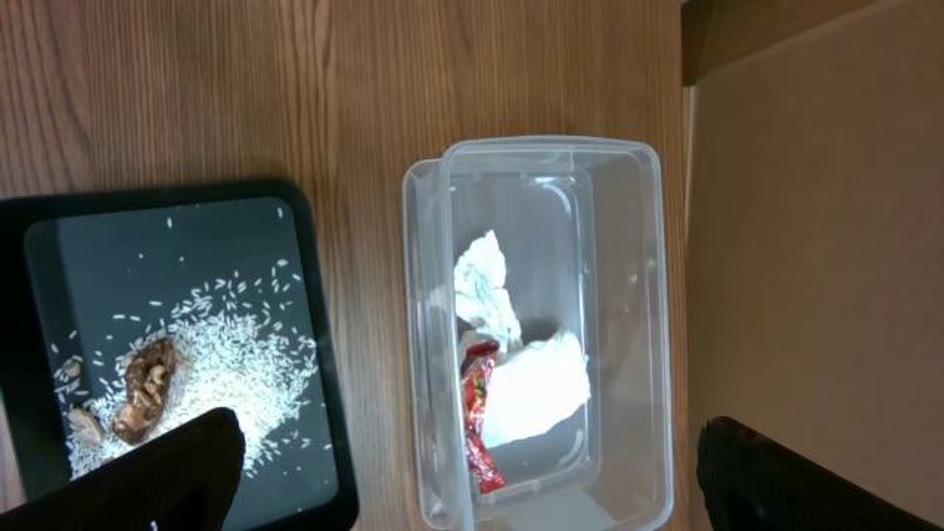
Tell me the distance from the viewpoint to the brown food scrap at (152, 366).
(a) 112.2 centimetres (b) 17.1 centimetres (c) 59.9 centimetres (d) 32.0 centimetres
d
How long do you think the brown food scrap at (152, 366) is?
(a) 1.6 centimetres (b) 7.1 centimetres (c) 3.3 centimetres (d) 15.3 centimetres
b
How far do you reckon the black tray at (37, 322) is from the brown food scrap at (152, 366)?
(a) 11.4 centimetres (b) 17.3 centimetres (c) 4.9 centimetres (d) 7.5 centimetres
d
